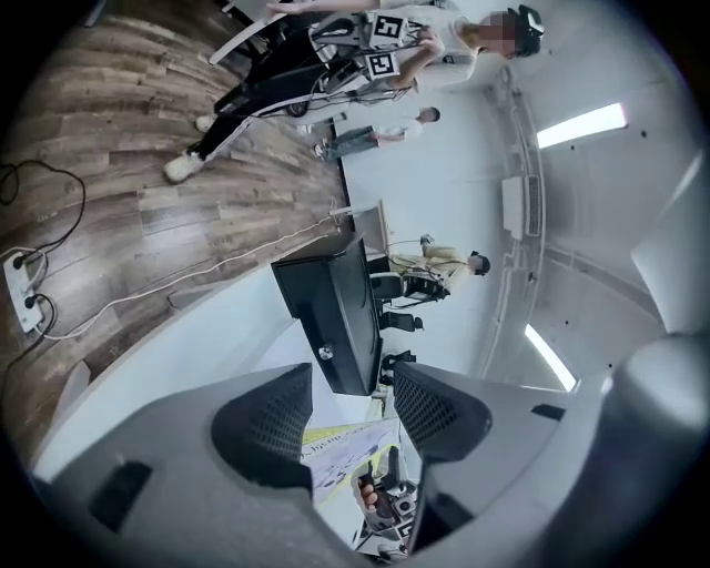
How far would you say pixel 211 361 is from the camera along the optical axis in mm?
98

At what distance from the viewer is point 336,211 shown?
7.078 feet

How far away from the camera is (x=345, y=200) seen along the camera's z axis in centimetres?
293.6

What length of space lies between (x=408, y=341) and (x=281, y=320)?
4.159 meters

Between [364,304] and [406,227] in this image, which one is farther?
[406,227]

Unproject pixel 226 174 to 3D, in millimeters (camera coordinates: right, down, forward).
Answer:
(-770, -654, 764)

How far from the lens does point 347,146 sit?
6.398 feet

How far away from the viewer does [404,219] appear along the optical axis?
2875 mm

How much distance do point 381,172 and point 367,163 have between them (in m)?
0.288

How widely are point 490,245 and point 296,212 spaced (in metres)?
3.370

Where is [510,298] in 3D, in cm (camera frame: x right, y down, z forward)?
(306.4, 31.5, 259.4)

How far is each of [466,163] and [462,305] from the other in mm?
2780

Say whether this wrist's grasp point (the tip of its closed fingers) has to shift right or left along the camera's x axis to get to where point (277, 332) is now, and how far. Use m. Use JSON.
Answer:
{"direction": "left", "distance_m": 0.093}

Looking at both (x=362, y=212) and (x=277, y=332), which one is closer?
(x=277, y=332)

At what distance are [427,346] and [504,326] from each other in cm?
181.6

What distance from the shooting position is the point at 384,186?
2718 millimetres

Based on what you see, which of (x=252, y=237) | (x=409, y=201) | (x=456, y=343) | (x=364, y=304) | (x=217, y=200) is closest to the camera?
(x=364, y=304)

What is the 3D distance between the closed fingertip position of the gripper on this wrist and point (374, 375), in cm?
21.0

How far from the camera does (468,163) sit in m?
2.216

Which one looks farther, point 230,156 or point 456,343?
point 456,343

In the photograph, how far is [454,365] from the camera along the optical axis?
3859mm

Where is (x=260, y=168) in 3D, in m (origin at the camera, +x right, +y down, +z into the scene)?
(-0.710, -0.867, 1.024)

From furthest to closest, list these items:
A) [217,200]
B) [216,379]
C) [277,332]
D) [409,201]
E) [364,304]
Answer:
[409,201]
[217,200]
[364,304]
[277,332]
[216,379]

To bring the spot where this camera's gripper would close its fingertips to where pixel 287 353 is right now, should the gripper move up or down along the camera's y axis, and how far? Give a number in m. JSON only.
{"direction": "down", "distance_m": 0.030}

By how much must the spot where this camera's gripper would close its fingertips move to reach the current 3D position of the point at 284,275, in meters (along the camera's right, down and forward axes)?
(-0.083, -0.061, 0.063)

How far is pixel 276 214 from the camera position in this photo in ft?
3.988

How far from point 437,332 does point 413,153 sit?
3698mm
